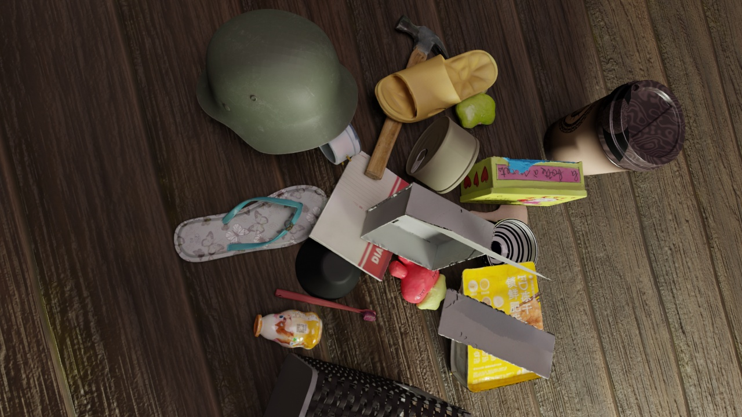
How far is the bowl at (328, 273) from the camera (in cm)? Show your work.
Edge pixels: (297, 252), (354, 287)
Physical size ≈ 11.7 cm
Size in the image = √((354 − 297)² + (287 − 252)²) = 67 px
Focal length ≈ 530 px
Depth = focal length × physical size ÷ size in the image = 530 × 11.7 ÷ 67 = 92.6 cm
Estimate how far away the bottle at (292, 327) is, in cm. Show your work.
Edge pixels: (253, 324), (321, 333)
Physical size ≈ 11.5 cm
Size in the image = √((321 − 253)² + (333 − 324)²) = 69 px
Depth = focal length × physical size ÷ size in the image = 530 × 11.5 ÷ 69 = 88.3 cm
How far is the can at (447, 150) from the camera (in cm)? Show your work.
Edge pixels: (464, 129), (423, 184)
Physical size ≈ 12.8 cm
Size in the image = √((464 − 423)² + (184 − 129)²) = 69 px
Depth = focal length × physical size ÷ size in the image = 530 × 12.8 ÷ 69 = 98.3 cm
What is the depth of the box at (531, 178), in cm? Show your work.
Edge pixels: (461, 183), (586, 190)
Physical size ≈ 24.8 cm
Size in the image = √((586 − 461)² + (190 − 183)²) = 125 px
Depth = focal length × physical size ÷ size in the image = 530 × 24.8 ÷ 125 = 105.2 cm
